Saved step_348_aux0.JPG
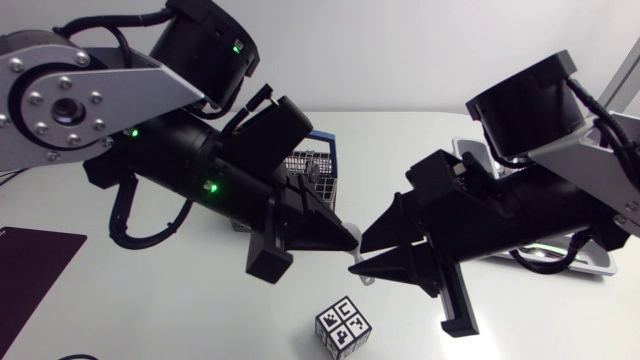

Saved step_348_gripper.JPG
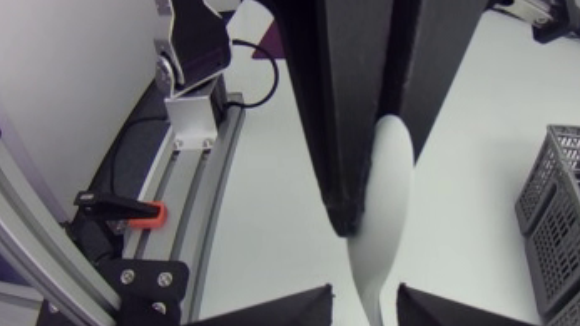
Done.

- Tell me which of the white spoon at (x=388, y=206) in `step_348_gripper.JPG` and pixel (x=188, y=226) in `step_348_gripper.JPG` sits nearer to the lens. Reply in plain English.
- Comparing the white spoon at (x=388, y=206) in `step_348_gripper.JPG` and pixel (x=188, y=226) in `step_348_gripper.JPG`, the smaller distance from the camera belongs to the white spoon at (x=388, y=206) in `step_348_gripper.JPG`.
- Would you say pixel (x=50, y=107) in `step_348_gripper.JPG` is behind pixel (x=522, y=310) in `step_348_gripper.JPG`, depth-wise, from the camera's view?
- yes
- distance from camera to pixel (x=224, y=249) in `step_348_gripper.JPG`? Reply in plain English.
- The camera is separated from pixel (x=224, y=249) in `step_348_gripper.JPG` by 0.38 metres.
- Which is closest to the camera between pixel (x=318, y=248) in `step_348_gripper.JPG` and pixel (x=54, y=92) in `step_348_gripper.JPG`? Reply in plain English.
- For pixel (x=318, y=248) in `step_348_gripper.JPG` versus pixel (x=54, y=92) in `step_348_gripper.JPG`, closer to the camera is pixel (x=318, y=248) in `step_348_gripper.JPG`.
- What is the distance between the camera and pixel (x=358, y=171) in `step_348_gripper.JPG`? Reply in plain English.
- The distance between the lens and pixel (x=358, y=171) in `step_348_gripper.JPG` is 0.08 metres.
